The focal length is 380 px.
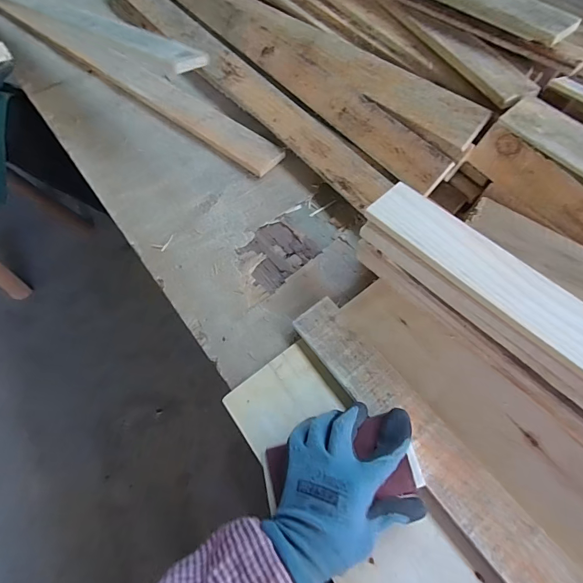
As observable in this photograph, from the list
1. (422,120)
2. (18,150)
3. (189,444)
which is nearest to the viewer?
(422,120)

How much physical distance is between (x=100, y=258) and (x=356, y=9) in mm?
1099

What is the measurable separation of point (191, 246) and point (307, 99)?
308 millimetres

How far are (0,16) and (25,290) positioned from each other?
30.70 inches

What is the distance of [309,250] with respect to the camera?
1.818 ft

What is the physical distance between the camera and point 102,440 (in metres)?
1.10

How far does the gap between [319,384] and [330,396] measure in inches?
0.79

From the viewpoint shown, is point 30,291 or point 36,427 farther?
point 30,291

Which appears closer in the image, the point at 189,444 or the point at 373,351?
the point at 373,351

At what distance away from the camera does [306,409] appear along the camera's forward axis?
45.1 centimetres

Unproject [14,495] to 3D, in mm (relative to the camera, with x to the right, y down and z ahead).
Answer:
(-709, 516, 1065)

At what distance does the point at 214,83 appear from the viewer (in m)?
0.70

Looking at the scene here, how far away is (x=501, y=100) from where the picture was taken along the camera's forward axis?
0.46m

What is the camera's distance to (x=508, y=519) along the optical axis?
1.224 feet

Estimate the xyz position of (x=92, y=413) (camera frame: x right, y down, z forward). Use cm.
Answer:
(-56.3, 34.0, 114.7)

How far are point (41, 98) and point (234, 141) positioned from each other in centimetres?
43.8

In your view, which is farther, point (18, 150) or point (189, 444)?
point (189, 444)

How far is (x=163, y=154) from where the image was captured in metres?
0.66

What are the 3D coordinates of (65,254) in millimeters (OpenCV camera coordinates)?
(-770, -134, 1344)

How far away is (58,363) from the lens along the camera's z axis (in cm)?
122.8

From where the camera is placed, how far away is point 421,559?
0.38 meters

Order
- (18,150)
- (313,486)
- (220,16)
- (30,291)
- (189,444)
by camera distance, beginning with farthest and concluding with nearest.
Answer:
(30,291) → (189,444) → (18,150) → (220,16) → (313,486)

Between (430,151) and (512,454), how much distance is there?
0.38m
